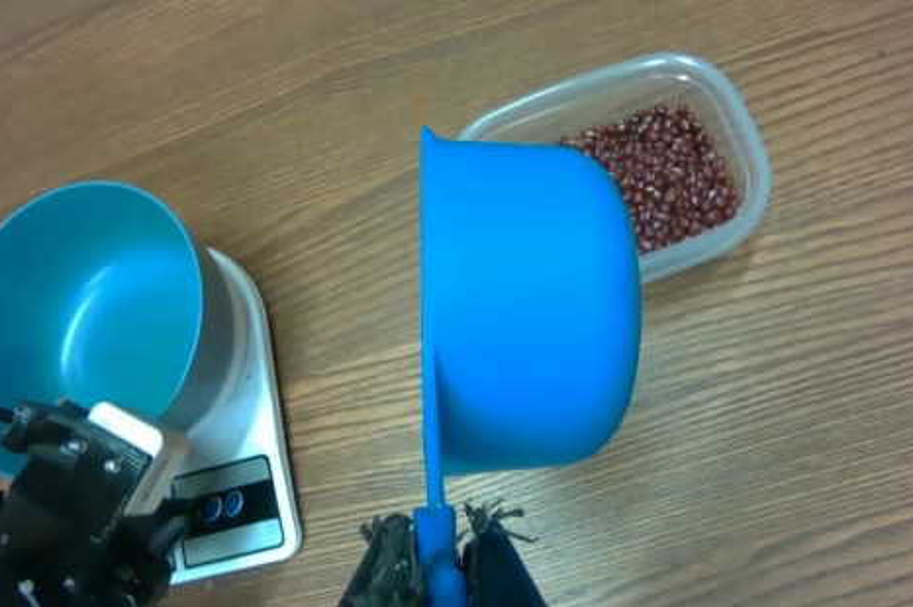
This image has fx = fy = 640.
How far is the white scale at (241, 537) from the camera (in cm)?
39.9
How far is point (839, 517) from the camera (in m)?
0.33
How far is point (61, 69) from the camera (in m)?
0.53
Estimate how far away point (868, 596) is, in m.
0.32
